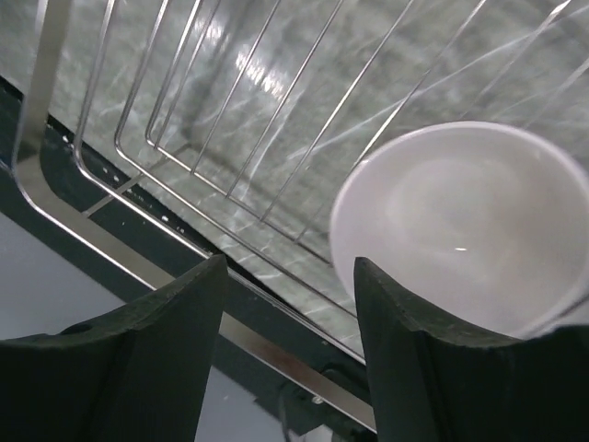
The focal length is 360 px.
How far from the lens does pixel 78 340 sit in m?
0.064

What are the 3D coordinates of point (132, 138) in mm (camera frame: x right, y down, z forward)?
(-134, -64, 286)

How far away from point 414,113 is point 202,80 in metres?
0.146

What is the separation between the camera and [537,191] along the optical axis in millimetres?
166

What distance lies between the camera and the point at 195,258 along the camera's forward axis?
1.051ft

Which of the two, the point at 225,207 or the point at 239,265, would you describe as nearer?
the point at 225,207

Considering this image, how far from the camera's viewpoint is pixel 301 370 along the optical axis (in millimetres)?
206

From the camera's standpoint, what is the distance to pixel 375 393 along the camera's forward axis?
102 mm

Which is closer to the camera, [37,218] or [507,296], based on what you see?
[507,296]

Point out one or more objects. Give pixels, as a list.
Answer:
- white-lined bowl (460, 221)

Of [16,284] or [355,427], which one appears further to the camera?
[16,284]

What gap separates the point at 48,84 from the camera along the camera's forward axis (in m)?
0.161

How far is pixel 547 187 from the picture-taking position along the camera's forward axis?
15.9 cm

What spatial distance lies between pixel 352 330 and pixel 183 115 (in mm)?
224

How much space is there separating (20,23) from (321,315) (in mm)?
325

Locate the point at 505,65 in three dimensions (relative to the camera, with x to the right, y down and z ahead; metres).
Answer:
(0.119, -0.089, 0.209)

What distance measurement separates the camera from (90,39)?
25.8 centimetres

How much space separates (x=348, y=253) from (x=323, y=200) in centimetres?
8.9
